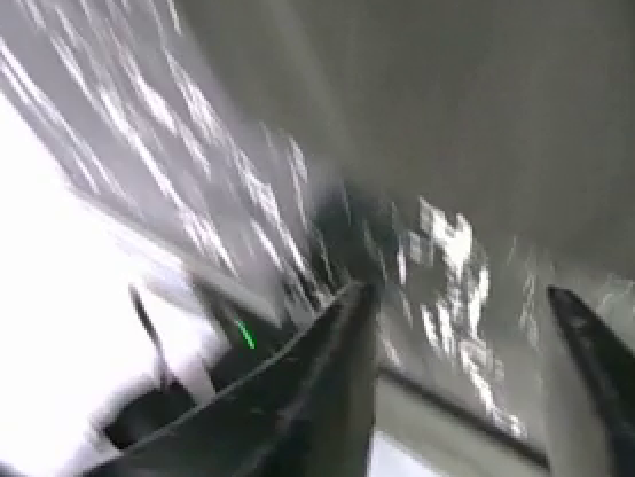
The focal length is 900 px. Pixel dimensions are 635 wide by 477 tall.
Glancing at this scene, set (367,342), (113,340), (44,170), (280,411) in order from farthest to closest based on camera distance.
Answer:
(113,340) > (44,170) > (367,342) > (280,411)

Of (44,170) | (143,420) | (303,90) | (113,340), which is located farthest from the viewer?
(113,340)

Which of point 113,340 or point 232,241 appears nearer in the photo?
point 232,241

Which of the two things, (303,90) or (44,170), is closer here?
(303,90)

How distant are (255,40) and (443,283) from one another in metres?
0.136

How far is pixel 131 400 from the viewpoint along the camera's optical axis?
694mm

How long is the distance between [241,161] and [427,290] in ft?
0.409

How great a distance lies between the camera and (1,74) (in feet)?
2.432

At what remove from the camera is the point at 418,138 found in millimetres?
323

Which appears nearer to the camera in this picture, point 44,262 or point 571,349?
point 571,349

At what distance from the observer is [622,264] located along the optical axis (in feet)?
0.936

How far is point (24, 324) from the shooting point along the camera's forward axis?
96.0 centimetres

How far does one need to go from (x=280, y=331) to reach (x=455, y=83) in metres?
0.450

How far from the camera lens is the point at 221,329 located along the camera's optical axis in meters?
0.789

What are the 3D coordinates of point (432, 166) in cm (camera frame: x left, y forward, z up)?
(-4.3, 33.1, 2.7)

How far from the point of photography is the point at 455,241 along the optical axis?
365mm

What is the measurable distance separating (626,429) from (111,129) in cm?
57.3

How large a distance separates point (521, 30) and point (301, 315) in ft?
1.367

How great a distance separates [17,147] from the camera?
88.6cm

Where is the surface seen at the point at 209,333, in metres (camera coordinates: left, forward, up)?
(0.088, 0.793, -0.080)

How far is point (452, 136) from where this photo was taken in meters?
0.303

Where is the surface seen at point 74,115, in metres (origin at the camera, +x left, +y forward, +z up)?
(0.170, 0.671, 0.088)

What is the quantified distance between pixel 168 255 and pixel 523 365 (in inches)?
17.50
